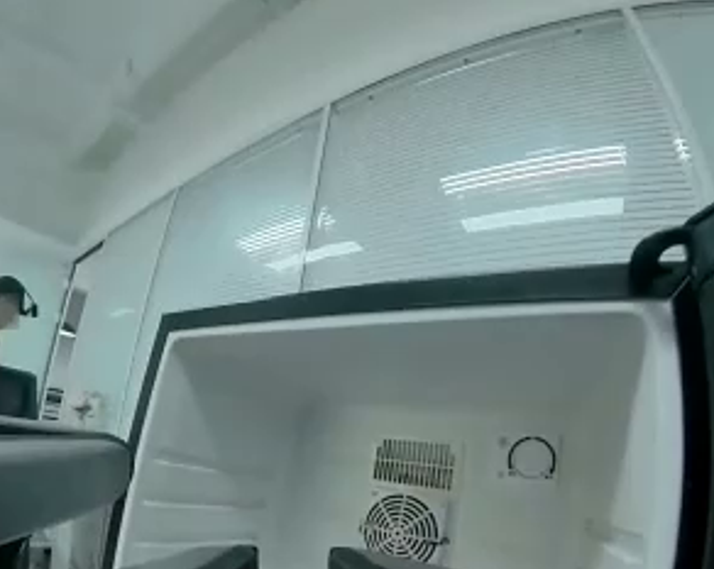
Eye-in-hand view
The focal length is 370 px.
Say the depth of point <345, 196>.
The depth is 124.2cm.
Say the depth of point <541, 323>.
The depth is 19.1cm.
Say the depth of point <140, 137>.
The depth is 284.7cm.
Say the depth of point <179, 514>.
The depth is 28.9cm.
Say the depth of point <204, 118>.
The depth is 217.4cm.
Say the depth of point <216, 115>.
The depth is 207.6cm.
